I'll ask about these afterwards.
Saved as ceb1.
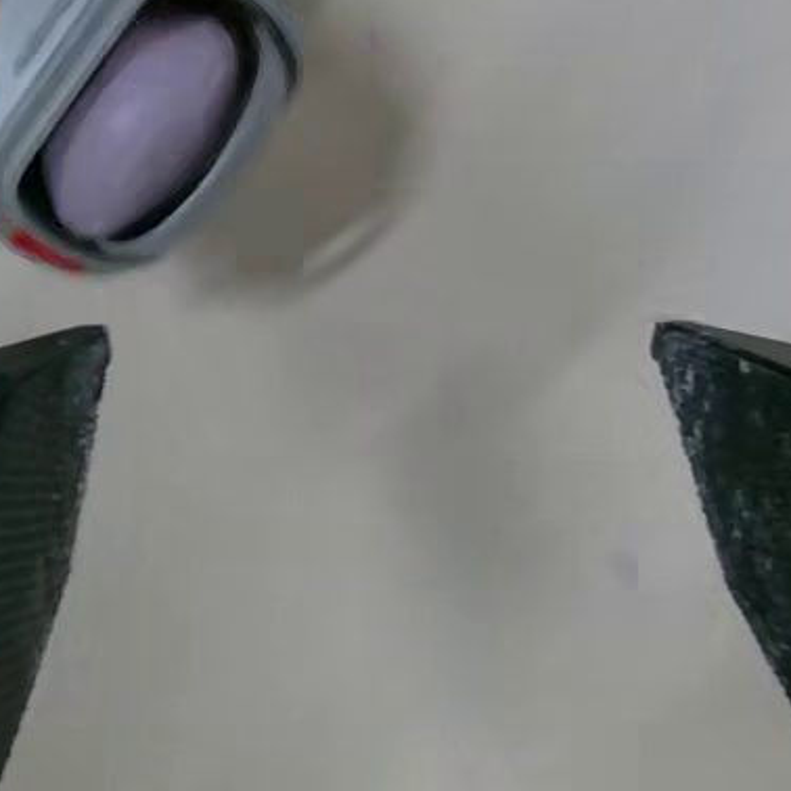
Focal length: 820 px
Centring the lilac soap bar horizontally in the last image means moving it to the right.
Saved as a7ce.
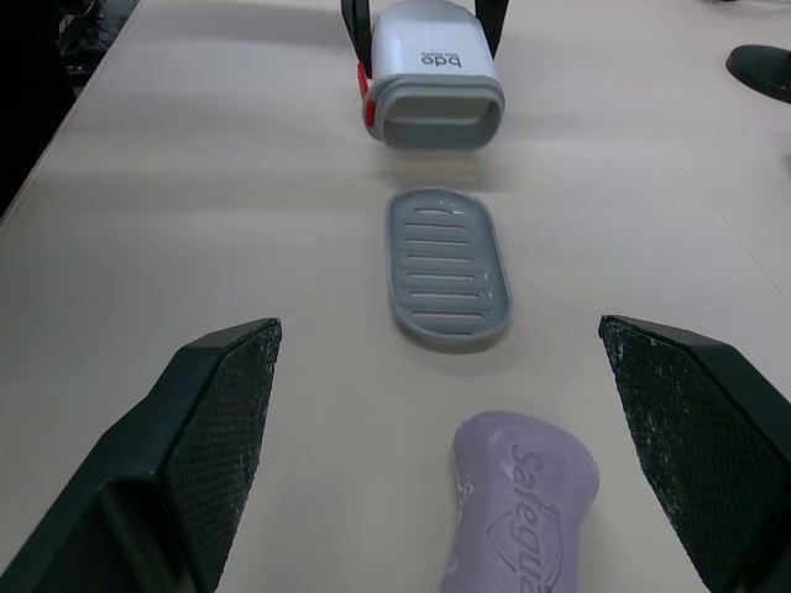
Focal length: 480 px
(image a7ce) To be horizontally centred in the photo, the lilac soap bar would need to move left.
